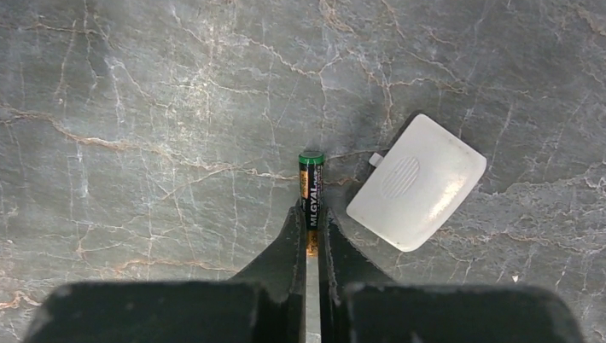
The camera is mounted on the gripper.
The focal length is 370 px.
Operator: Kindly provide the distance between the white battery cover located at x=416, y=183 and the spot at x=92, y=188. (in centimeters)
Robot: Around 13 centimeters.
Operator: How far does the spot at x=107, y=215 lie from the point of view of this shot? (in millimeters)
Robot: Around 160 millimeters.
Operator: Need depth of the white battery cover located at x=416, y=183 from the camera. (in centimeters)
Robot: Around 14 centimeters.
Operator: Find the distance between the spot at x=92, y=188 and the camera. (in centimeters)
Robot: Around 16 centimeters.
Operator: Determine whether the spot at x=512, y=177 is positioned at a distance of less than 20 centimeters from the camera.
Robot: Yep.
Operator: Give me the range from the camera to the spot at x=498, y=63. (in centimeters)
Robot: Around 13 centimeters.
